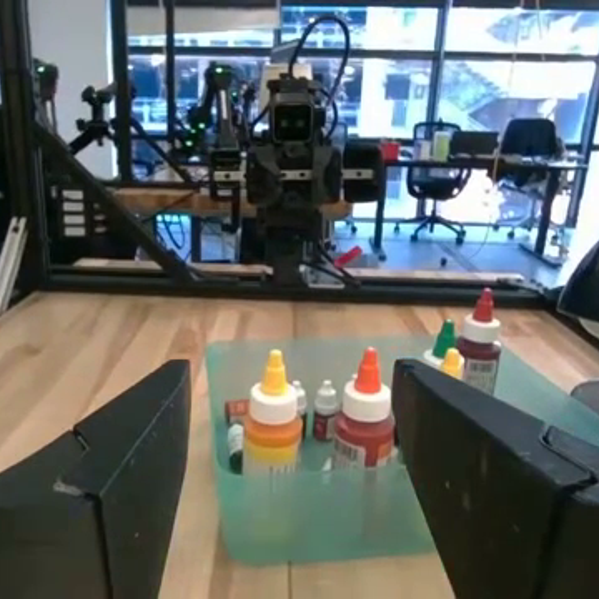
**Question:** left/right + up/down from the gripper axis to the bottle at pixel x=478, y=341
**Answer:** 6.5 inches right and 5.0 inches down.

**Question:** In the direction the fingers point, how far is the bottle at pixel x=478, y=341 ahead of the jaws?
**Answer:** 11.4 inches.

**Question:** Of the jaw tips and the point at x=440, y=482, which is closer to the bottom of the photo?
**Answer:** The point at x=440, y=482.

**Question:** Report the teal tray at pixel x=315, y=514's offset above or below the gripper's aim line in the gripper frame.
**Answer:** 6.3 inches down.

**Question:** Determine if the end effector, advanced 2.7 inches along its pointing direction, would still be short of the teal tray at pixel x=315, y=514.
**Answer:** Yes.

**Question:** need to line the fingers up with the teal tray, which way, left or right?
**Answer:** Right.

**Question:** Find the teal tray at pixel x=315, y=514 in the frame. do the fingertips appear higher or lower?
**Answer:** Higher.

